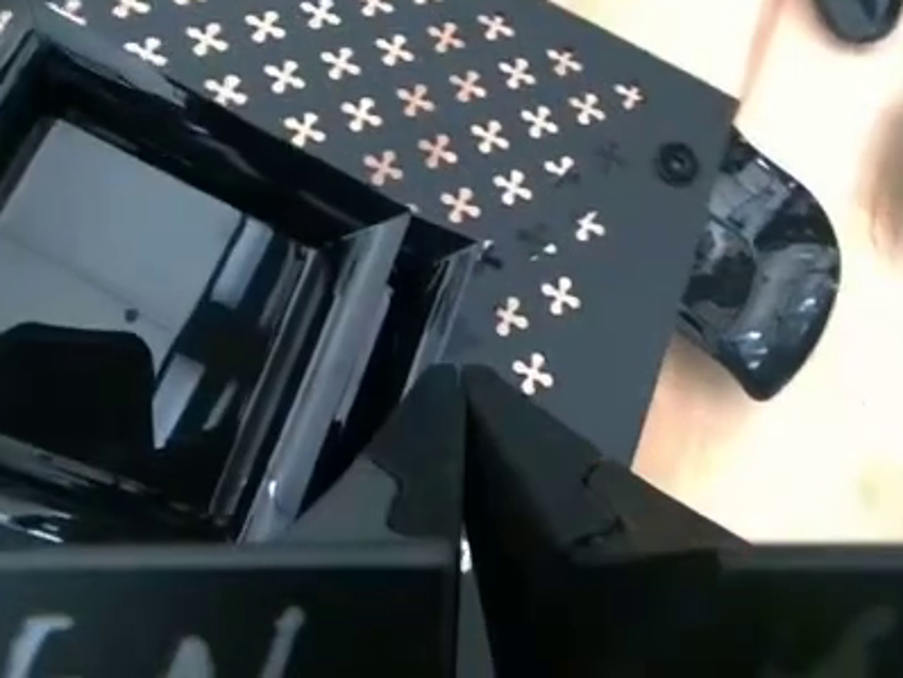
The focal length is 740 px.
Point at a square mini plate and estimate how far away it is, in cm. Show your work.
Location: (130, 329)
Edges: (19, 527), (240, 118)
Apparent size = sqrt((240 - 19)^2 + (527 - 118)^2) = 465 px
True size ≈ 7.5 cm
Depth = focal length * true size / apparent size = 740 * 7.5 / 465 = 11.9 cm
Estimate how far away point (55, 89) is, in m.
0.13
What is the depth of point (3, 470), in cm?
11.7
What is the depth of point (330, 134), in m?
0.14
